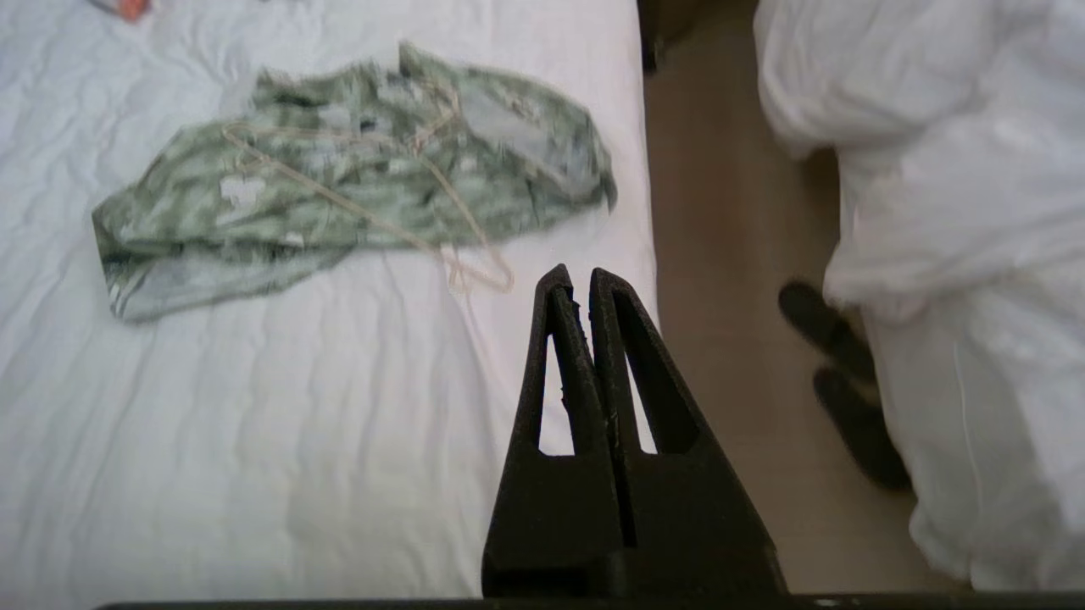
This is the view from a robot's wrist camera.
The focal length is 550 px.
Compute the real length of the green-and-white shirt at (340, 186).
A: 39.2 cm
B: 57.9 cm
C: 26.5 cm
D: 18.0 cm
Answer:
B: 57.9 cm
